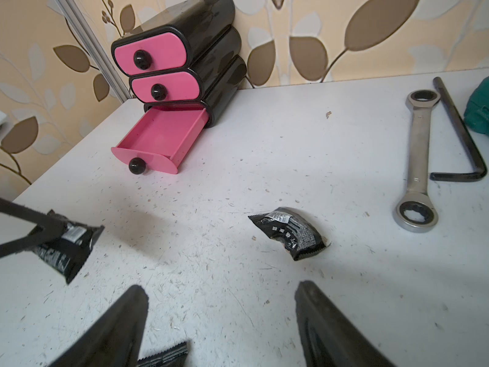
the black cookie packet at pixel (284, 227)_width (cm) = 3.5
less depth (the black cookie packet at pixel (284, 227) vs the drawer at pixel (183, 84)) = black cookie packet
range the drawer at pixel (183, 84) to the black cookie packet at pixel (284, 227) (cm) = 30.5
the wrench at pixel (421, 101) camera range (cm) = 30.7
